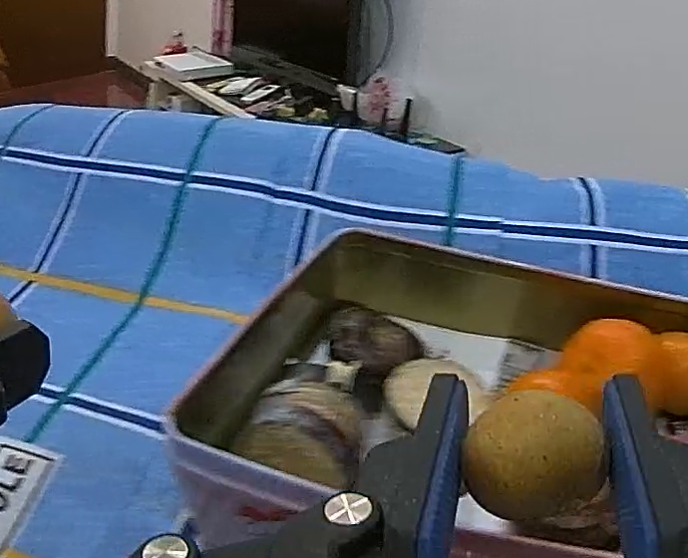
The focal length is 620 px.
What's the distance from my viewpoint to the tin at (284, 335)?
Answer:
Around 25.2 centimeters.
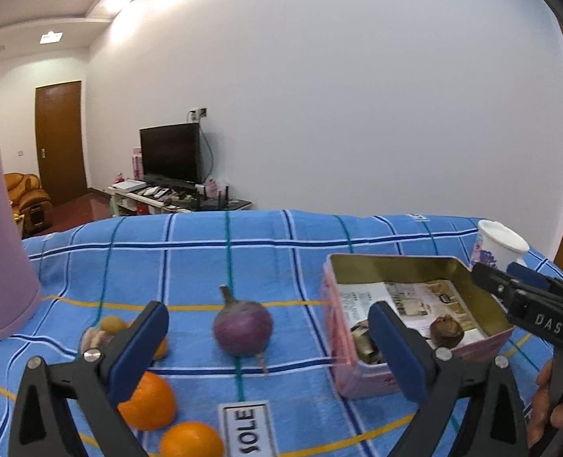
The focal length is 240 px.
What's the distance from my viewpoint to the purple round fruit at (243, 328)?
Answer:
Around 17.4 centimeters.
